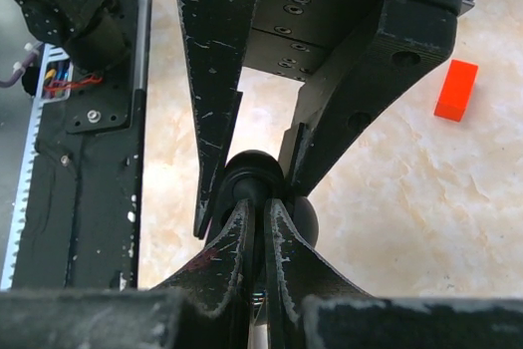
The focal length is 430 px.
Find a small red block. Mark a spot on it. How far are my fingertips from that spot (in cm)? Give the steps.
Where the fingertips would meet: at (262, 210), depth ≈ 14.9 cm
Small red block: at (454, 98), depth ≈ 38.9 cm
Ahead = object depth - fingertip depth = 38.9 - 14.9 = 24.0 cm
Right of the fingertips ≈ 16.7 cm
Down from the fingertips ≈ -6.8 cm
Total distance = √(ahead² + right² + down²) = √(24.0² + 16.7² + (-6.8)²) = 30.0 cm
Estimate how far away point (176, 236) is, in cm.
39.7
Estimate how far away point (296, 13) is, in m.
0.132
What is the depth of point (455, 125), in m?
0.402
